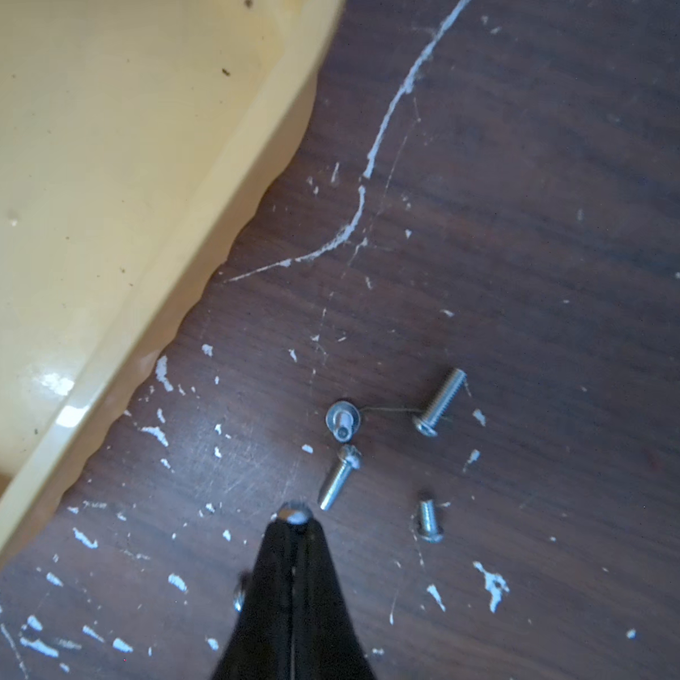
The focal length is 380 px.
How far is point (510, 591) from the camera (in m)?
0.14
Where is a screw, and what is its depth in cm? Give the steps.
Pixel: (426, 421)
Endpoints: (421, 432), (457, 368)
Apparent span = sqrt((457 - 421)^2 + (432 - 368)^2) = 73 px
Actual span ≈ 2.3 cm
Distance = focal length * actual span / apparent span = 380 * 2.3 / 73 = 12.0 cm
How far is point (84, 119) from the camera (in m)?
0.13
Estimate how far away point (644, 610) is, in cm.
13.1
